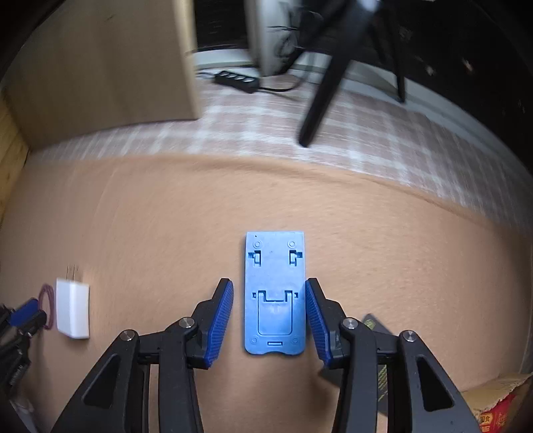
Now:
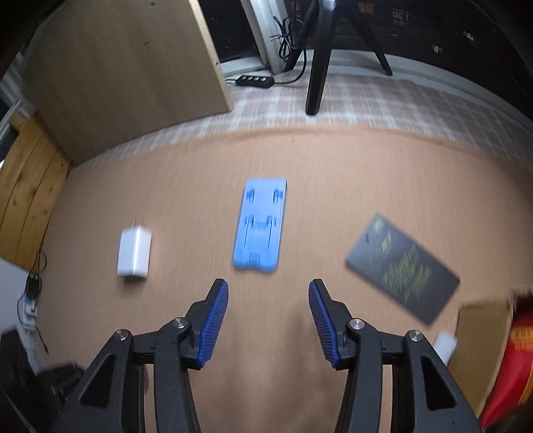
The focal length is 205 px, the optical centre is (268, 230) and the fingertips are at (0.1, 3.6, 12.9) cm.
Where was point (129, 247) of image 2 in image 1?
[65, 304]
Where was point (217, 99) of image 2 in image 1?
[181, 101]
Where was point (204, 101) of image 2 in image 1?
[166, 101]
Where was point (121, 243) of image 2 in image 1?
[57, 296]
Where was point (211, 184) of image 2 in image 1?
[155, 234]
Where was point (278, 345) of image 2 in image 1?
out of view
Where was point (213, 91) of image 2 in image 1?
[177, 89]
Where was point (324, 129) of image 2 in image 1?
[319, 171]
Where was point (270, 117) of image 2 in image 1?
[248, 139]
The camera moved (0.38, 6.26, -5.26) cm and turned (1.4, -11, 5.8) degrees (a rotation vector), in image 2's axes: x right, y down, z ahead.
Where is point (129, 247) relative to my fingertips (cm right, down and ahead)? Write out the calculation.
Same point in image 1: (65, 304)
Lens distortion: too large to triangulate
Depth by eye ≈ 18.0 cm
Right of the camera ≈ -14.8 cm
Down from the camera ≈ 1.8 cm
Offset = (right, down, depth) - fingertips = (-14.8, 1.8, 18.0) - (0.1, 3.6, 12.9) = (-14.9, -1.8, 5.1) cm
Would the fingertips close on that exact spot? no
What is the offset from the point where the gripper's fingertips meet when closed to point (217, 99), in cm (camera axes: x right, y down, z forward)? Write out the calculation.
Same point in image 1: (181, 101)
Lens distortion: too large to triangulate
Depth by eye ≈ 23.7 cm
Right of the camera ≈ -7.1 cm
Down from the camera ≈ -18.3 cm
Offset = (right, down, depth) - fingertips = (-7.1, -18.3, 23.7) - (0.1, 3.6, 12.9) = (-7.2, -21.9, 10.8) cm
Would the fingertips close on that exact spot? no
